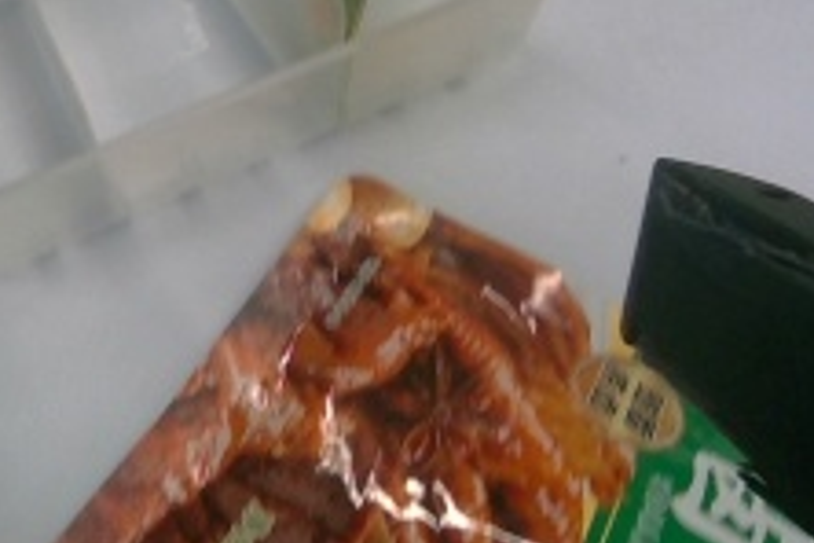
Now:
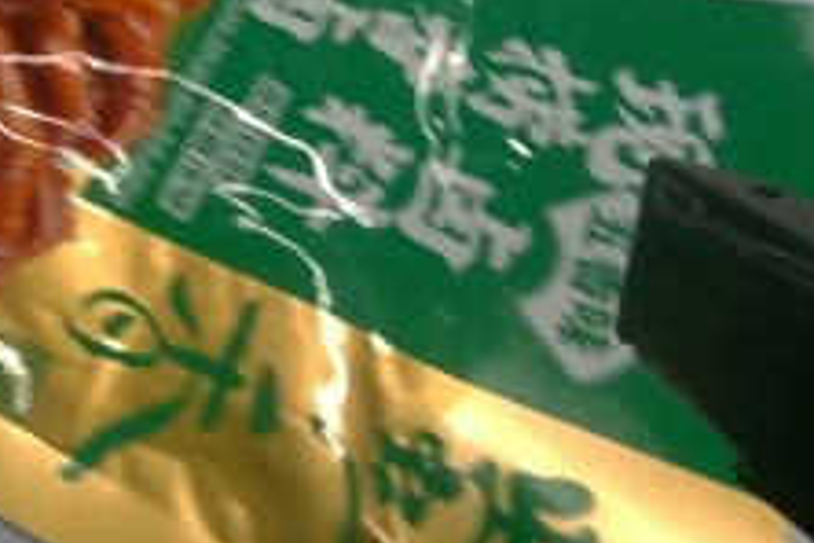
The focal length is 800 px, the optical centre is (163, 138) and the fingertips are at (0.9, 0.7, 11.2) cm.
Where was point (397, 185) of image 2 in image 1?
out of view
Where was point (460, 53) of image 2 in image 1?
out of view
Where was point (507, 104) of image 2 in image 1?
out of view
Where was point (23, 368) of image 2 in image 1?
out of view
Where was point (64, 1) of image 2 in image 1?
[467, 460]
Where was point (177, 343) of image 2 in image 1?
out of view
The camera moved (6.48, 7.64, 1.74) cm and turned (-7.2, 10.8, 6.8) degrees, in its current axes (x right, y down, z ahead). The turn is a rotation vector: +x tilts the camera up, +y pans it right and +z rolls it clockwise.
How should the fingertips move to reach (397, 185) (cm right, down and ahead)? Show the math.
Same point in image 1: out of view, so can't triangulate
Depth ≈ 16.3 cm
Right of the camera = (x − centre x) × depth / focal length = (397 − 163) × 16.3 / 800 = 4.8 cm
Down from the camera = (y − centre y) × depth / focal length = (185 − 138) × 16.3 / 800 = 1.0 cm
Offset = (right, down, depth) − fingertips = (4.8, 1.0, 16.3) − (0.9, 0.7, 11.2) = (3.9, 0.3, 5.1) cm
Between the fingers? no
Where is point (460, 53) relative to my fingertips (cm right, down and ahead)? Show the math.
Same point in image 1: out of view, so can't triangulate
Depth ≈ 18.0 cm
Right of the camera = (x − centre x) × depth / focal length = (460 − 163) × 18.0 / 800 = 6.7 cm
Down from the camera = (y − centre y) × depth / focal length = (53 − 138) × 18.0 / 800 = -1.9 cm
Offset = (right, down, depth) − fingertips = (6.7, -1.9, 18.0) − (0.9, 0.7, 11.2) = (5.8, -2.6, 6.8) cm
Between the fingers? no
